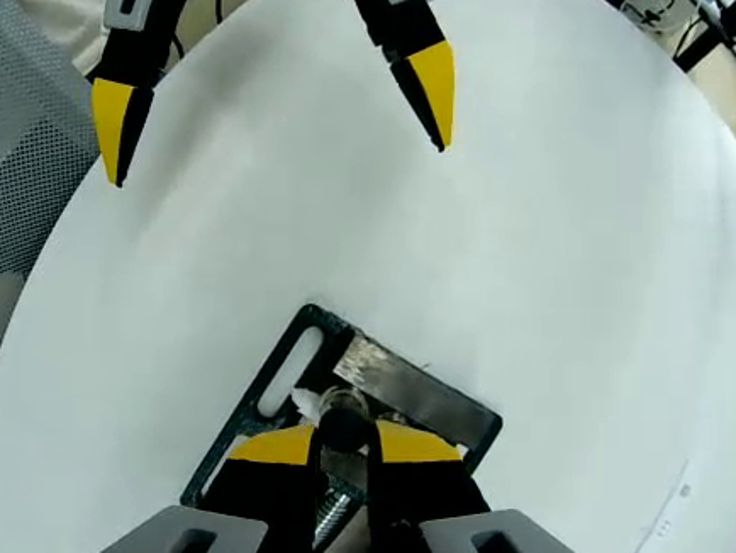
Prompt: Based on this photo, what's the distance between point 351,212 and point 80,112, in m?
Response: Looks like 0.209 meters.

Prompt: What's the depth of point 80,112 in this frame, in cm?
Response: The camera is 17.3 centimeters from point 80,112.

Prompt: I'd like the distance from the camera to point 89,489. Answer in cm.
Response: It's roughly 15.9 centimeters from the lens.

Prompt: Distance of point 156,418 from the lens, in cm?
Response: 17.5 centimeters, roughly.

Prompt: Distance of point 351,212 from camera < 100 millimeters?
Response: no

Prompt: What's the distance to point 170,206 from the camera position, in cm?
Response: The depth is 19.3 centimeters.

